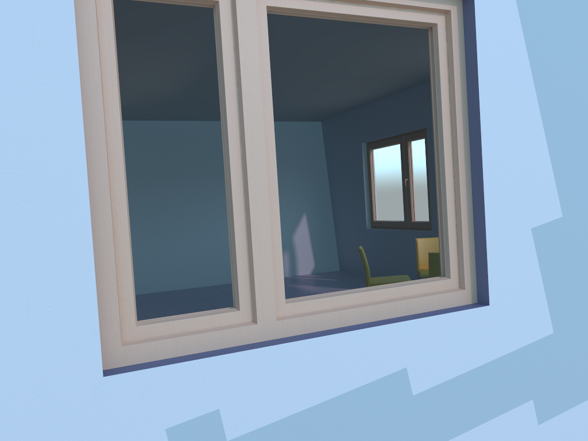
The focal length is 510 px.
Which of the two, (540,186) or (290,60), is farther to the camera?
(290,60)

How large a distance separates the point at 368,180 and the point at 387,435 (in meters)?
5.83

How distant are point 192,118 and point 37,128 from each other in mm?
6252

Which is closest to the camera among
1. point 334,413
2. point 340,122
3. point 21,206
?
point 21,206

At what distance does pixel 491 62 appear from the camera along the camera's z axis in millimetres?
2059

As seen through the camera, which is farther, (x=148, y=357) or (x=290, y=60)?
(x=290, y=60)

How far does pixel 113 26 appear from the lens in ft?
5.16

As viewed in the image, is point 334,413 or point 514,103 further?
point 514,103

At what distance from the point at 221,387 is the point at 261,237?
0.50 metres

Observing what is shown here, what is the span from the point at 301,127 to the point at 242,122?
6842 millimetres

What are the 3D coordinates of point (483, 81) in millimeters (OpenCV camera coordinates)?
(762, -559, 2044)

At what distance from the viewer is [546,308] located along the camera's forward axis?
220 cm

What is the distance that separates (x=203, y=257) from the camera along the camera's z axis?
759 cm

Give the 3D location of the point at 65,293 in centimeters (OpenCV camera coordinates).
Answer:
(-64, 20, 143)

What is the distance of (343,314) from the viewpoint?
6.13 feet

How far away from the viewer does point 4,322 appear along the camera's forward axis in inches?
53.9

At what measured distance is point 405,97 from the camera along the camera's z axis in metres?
6.46

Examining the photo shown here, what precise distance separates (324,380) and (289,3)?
132 cm

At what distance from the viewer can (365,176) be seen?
752cm

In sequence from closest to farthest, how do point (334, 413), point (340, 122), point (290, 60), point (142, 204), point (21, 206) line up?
point (21, 206) → point (334, 413) → point (290, 60) → point (142, 204) → point (340, 122)

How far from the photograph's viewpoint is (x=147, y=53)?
426cm

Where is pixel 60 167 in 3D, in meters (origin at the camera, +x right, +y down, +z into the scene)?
(-0.65, -0.15, 1.42)

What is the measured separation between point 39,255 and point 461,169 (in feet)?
5.17
